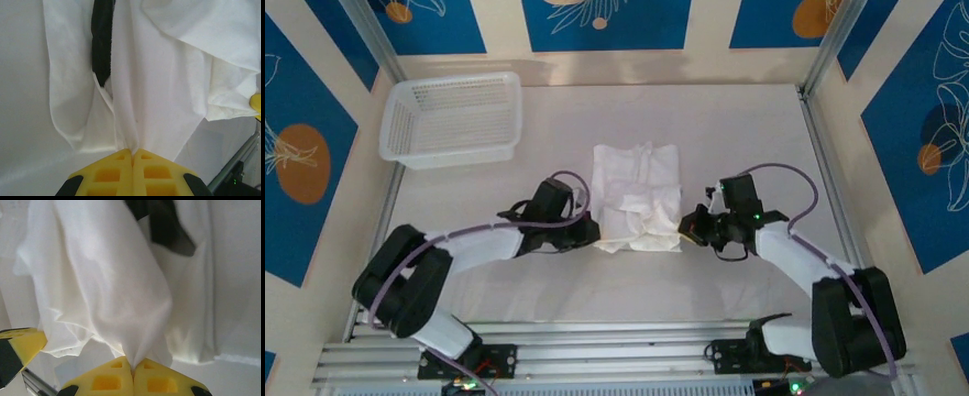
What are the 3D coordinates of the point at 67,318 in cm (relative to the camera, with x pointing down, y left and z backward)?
(1.9, 6.0, -17.1)

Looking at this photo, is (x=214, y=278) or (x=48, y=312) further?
(x=48, y=312)

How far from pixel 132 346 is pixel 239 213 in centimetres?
9.5

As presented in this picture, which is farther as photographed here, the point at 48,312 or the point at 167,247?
the point at 48,312

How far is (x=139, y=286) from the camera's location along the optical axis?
0.338 feet

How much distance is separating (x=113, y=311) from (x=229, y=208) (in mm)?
90

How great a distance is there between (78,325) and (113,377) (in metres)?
0.108

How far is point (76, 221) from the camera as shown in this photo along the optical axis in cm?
12.8

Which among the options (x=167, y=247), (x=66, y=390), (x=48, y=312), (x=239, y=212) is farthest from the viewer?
(x=48, y=312)

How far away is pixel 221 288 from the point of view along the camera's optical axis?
11.5 cm

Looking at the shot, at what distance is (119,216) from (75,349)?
159mm

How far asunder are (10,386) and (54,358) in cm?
46.9

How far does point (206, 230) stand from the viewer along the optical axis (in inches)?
4.45

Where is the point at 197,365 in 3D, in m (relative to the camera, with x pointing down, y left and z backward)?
(0.053, -0.053, -0.138)

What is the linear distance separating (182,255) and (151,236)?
2.7 cm

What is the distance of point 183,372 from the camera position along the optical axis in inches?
5.89

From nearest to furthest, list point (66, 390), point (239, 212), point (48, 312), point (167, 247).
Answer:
point (66, 390) → point (239, 212) → point (167, 247) → point (48, 312)

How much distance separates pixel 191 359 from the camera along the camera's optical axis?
0.137 metres

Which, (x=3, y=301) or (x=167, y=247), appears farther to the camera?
(x=3, y=301)

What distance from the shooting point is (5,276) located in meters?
0.531

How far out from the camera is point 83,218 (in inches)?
4.74

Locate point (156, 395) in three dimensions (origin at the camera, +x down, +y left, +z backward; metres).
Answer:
(0.032, -0.009, -0.058)

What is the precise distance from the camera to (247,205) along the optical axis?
0.096m
